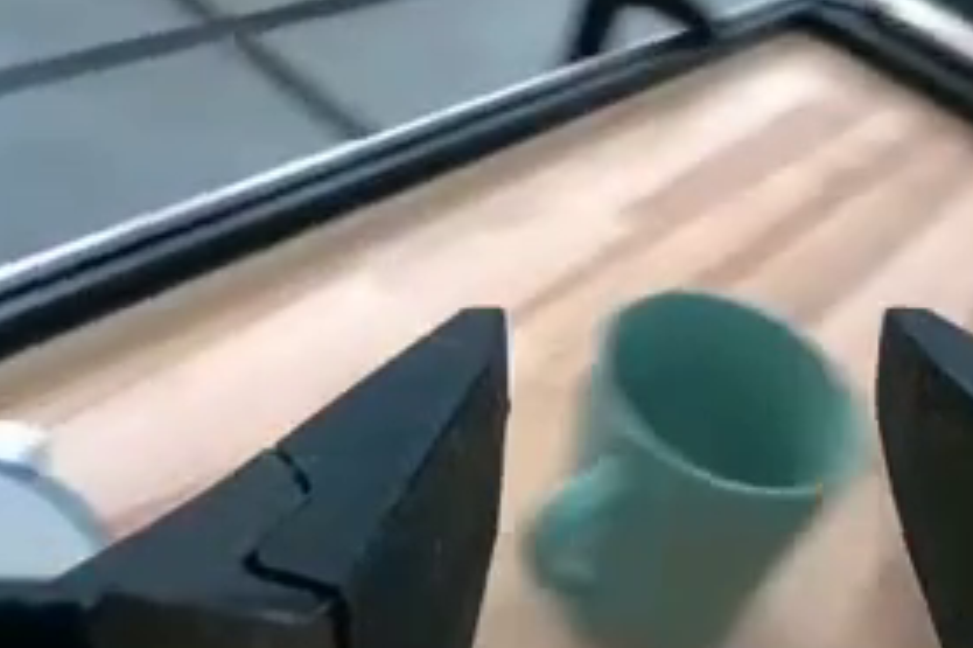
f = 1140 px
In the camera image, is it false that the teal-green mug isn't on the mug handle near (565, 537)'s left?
No
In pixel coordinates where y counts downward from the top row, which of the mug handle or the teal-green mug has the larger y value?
The mug handle
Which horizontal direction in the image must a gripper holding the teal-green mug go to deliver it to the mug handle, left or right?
Left
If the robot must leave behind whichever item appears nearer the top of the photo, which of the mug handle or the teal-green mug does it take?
The mug handle
